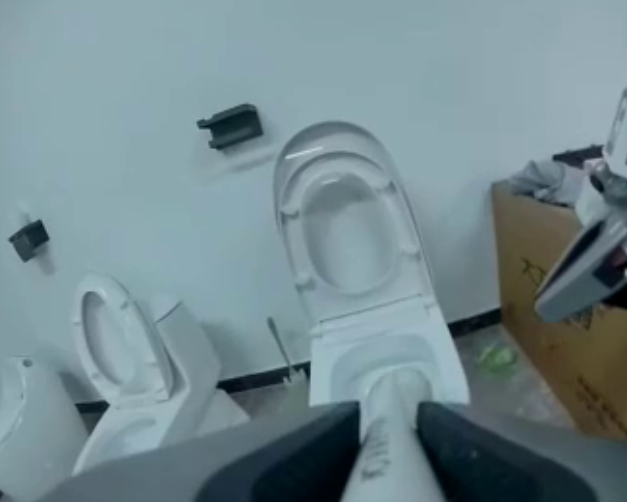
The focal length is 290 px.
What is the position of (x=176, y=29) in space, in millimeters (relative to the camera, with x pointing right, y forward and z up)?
(-506, 866, 751)

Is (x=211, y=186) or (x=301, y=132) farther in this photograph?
(x=211, y=186)

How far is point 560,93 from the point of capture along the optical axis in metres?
0.749

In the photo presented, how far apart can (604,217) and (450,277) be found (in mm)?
980

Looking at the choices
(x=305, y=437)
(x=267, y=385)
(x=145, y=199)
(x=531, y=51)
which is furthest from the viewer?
(x=267, y=385)

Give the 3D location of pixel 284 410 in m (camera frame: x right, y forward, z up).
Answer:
(-0.148, 1.194, -0.691)

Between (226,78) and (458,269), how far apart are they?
43.32 inches

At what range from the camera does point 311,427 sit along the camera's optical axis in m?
0.088

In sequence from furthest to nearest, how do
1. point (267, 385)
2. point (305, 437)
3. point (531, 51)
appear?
point (267, 385)
point (531, 51)
point (305, 437)

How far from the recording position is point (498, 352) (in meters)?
0.949

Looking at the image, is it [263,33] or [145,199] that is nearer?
[263,33]

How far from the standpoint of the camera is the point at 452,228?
1.001 m

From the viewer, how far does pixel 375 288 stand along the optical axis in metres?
0.786

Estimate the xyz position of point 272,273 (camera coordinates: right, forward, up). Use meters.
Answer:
(-0.158, 1.144, -0.085)

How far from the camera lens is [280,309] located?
3.945 ft

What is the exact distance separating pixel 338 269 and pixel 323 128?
1.299 feet

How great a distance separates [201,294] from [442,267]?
3.252 feet

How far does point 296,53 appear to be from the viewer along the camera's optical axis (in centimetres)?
85.9

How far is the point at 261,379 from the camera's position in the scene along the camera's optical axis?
1.340 metres

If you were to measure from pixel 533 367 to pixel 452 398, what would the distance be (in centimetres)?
66.8

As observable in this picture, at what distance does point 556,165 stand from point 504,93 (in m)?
0.363

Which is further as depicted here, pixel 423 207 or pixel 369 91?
pixel 423 207

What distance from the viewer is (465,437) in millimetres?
70
